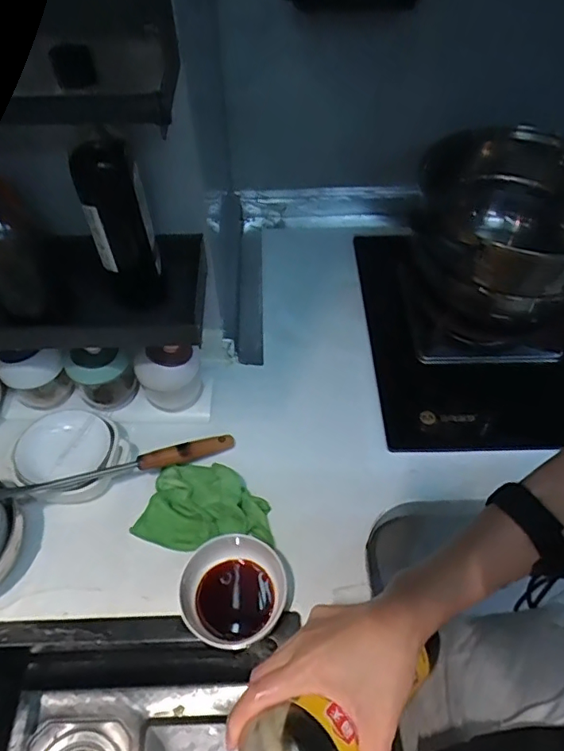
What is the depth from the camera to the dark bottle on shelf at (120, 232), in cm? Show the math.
Edge pixels: (92, 139), (147, 304)
Real size parallel to the image plane: about 18.1 cm
Size in the image = sqrt((147 - 92)^2 + (304 - 139)^2) = 174 px
Focal length: about 520 px
Depth = focal length * real size / size in the image = 520 * 18.1 / 174 = 54.1 cm
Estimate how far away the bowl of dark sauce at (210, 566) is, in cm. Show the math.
Edge pixels: (233, 534), (233, 650)
Real size parallel to the image plane: about 12.7 cm
Size in the image = 650 - 534 = 116 px
Depth = focal length * real size / size in the image = 520 * 12.7 / 116 = 56.9 cm
